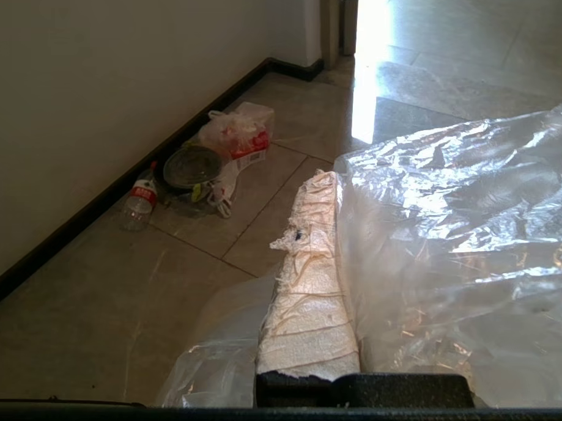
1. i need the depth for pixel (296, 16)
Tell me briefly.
In this image, the depth of pixel (296, 16) is roughly 129 centimetres.
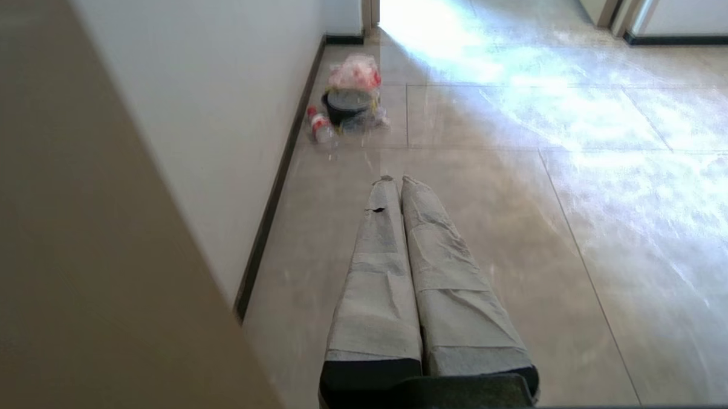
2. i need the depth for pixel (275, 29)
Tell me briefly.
In this image, the depth of pixel (275, 29) is roughly 106 centimetres.
